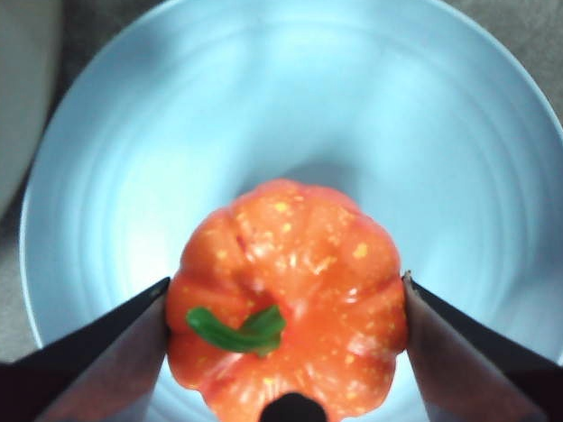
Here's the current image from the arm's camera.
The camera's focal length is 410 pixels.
From the viewpoint of this photo, point (249, 24) is 6.1 inches away.
Of point (289, 275) and point (441, 174), nearest the camera position is point (289, 275).
From the camera's viewpoint, the farther of point (84, 405) and point (121, 243) is point (121, 243).
The distance from the camera to point (487, 407) is 3.3 inches.
